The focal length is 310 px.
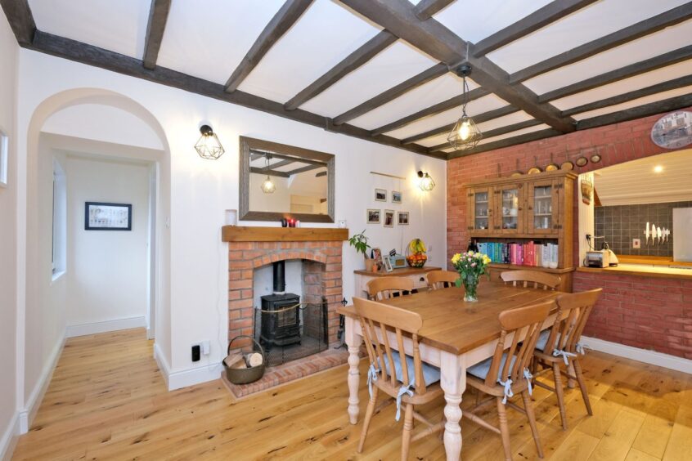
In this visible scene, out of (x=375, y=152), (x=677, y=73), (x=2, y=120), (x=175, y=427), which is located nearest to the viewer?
(x=2, y=120)

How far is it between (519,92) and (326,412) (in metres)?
3.10

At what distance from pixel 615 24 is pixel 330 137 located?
2573 mm

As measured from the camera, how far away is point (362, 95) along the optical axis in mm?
3031

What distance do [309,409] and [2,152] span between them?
2544mm

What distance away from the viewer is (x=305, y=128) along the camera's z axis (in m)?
3.51

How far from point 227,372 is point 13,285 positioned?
1597 millimetres

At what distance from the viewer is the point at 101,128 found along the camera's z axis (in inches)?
104

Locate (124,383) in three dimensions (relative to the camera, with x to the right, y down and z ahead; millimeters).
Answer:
(-1982, 1374, 2811)

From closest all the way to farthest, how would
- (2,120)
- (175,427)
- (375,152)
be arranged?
(2,120), (175,427), (375,152)

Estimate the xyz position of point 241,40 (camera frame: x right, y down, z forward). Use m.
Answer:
(-0.74, -1.35, 2.22)

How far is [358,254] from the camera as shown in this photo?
13.0ft

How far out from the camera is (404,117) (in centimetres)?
358

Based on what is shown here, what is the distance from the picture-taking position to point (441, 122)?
12.2ft

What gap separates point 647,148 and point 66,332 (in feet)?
22.9

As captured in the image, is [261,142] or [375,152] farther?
[375,152]

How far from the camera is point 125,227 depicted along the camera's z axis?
14.2ft

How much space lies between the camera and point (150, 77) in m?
2.54

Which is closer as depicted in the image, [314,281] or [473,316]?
[473,316]

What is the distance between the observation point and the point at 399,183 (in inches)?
177

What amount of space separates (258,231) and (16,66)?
196cm

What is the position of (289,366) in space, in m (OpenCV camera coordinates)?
(-0.55, 1.32, 3.04)

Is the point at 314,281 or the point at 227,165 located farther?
the point at 314,281
